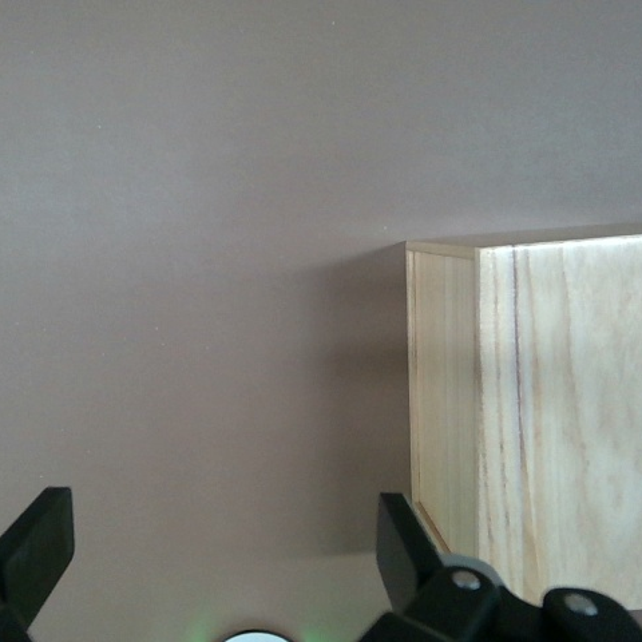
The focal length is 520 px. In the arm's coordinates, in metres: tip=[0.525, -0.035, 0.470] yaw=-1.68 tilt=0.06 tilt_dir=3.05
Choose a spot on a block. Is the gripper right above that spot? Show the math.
Block: at (546, 333)
Going straight down, the gripper lands at: (249, 321)
Gap right in the image ≈ 0.247 m
Gap up in the image ≈ 0.014 m (measured in the arm's xy plane; from this camera angle, the point appears below the landing spot)
Image right, in the arm's axes = (cos(yaw), sin(yaw)) = (cos(-1.68), sin(-1.68)) = (-0.109, -0.994)
Image up, in the arm's axes = (-sin(yaw), cos(yaw)) = (0.994, -0.109)
Move = gap right · image right + gap up · image up = 0.247 · (-0.109, -0.994) + 0.014 · (0.994, -0.109) = (-0.013, -0.247) m
Target = tip + move = (0.525, -0.035) + (-0.013, -0.247) = (0.512, -0.282) m
Length of the move = √((-0.013)² + (-0.247)²) = 0.247 m
Lined up (within 0.02 m)? 0.247 ≥ 0.02, so no
